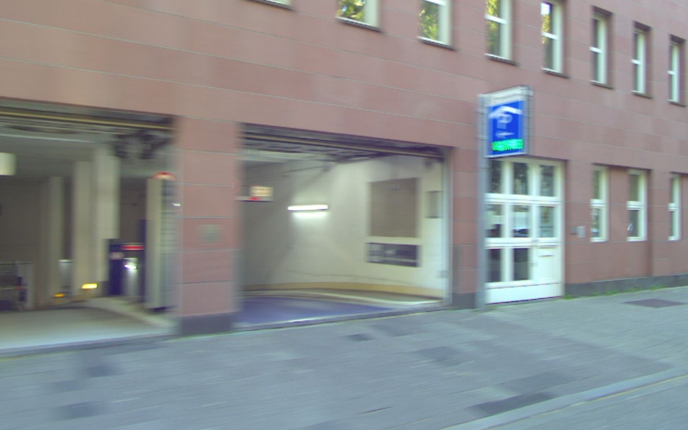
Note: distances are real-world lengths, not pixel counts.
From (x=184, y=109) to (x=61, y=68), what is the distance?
4.42ft

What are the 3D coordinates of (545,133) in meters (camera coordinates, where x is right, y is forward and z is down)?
(3.72, 10.28, -1.45)

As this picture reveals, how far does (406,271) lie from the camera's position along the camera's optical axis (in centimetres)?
1008

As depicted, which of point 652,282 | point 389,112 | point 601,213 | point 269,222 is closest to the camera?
point 389,112

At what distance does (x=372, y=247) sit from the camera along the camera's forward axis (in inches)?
432

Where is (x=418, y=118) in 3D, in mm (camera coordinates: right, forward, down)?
(1136, 8472, -1425)

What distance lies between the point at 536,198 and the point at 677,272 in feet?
16.6

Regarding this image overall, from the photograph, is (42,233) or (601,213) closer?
(601,213)

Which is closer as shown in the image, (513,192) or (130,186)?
(513,192)

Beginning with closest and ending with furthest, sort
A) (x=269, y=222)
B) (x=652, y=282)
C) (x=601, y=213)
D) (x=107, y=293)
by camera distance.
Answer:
(x=107, y=293) → (x=601, y=213) → (x=652, y=282) → (x=269, y=222)

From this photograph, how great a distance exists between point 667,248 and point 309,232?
27.3ft

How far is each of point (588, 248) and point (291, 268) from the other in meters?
6.67

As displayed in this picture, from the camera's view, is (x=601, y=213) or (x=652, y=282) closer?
(x=601, y=213)

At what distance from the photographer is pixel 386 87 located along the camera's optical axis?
8085mm

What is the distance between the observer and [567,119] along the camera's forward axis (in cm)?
1059

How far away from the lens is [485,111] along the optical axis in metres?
8.76

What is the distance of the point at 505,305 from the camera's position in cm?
892

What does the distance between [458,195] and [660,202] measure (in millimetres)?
6362

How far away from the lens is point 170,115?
6.91 meters

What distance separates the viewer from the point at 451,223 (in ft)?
29.4

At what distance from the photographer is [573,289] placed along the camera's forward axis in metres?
10.7

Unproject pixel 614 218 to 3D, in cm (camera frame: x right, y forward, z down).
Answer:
(568, 1174, 7)

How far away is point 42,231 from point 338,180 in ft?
50.2
